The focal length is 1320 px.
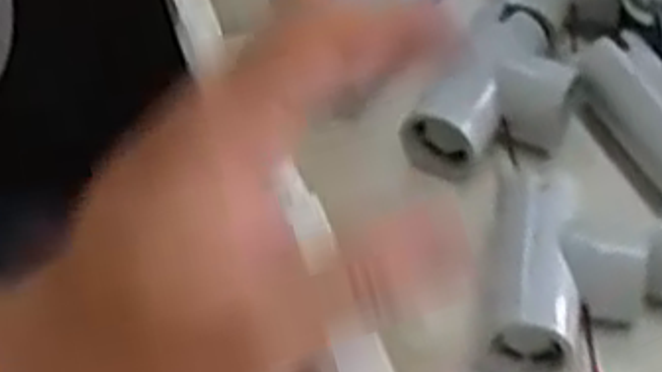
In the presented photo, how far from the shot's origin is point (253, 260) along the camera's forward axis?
32.1cm

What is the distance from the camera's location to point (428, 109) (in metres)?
0.517

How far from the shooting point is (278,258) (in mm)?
323

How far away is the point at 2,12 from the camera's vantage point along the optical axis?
0.800 metres

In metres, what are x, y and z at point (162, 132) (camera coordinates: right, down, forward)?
(-0.041, -0.013, 0.330)

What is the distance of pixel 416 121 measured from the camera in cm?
51.4

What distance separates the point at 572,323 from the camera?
0.454 m

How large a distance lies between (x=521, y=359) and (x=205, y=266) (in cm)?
17.1

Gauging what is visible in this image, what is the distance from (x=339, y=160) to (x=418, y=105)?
39 millimetres

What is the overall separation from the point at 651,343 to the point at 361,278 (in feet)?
0.601

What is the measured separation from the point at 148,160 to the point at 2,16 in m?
0.502

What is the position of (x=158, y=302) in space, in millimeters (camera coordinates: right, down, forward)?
(-41, 28, 327)

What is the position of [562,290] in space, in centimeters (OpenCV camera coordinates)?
(8.0, 3.6, 45.5)

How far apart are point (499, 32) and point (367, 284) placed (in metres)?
0.241

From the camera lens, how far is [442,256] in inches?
13.33

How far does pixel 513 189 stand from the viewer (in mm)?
490

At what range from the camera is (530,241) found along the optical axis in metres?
0.460

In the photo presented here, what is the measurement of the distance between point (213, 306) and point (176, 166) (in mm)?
35
